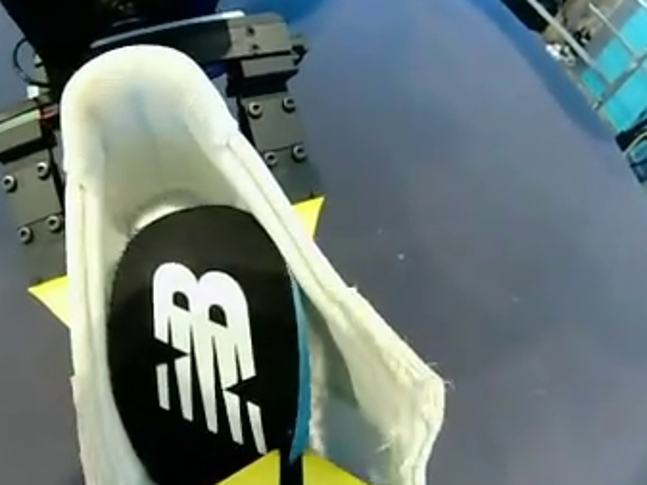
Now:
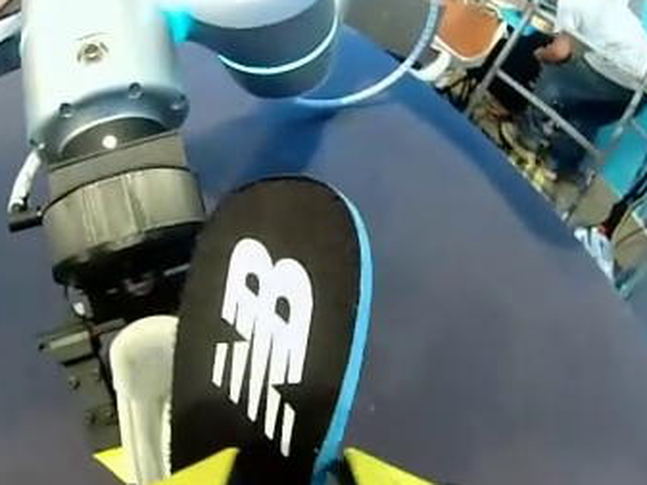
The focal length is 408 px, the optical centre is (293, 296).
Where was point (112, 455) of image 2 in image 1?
[54, 287]
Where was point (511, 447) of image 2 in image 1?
[550, 328]
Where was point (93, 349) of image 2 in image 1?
[42, 135]
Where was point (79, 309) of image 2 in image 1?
[32, 90]
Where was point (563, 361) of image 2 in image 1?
[598, 246]
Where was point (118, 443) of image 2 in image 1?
[62, 267]
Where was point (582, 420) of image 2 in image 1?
[616, 315]
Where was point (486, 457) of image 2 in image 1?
[525, 334]
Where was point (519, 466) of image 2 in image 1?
[557, 352]
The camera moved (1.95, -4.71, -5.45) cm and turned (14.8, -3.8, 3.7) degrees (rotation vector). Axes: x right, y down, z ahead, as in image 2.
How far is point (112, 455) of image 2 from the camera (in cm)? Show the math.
Same point in image 1: (54, 287)
Lens distortion: too large to triangulate
Depth ≈ 18.3 cm
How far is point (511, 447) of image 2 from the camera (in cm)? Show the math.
Same point in image 1: (550, 328)
Lens distortion: too large to triangulate
Depth ≈ 25.2 cm
